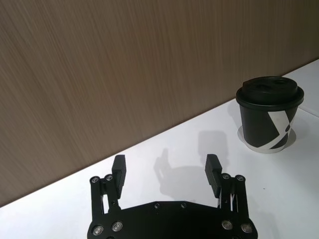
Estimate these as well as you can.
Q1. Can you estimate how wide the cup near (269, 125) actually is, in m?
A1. About 0.083 meters.

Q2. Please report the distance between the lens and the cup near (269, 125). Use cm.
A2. I'd estimate 28.1 centimeters.

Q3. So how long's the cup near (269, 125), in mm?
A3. close to 123 millimeters

